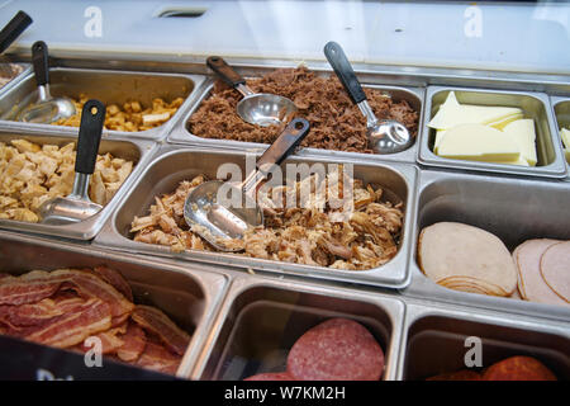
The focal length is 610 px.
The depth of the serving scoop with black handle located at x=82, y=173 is 69.3 centimeters.
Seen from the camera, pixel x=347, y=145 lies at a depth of 73.0 centimeters.
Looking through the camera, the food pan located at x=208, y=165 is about 74.6 centimeters away.
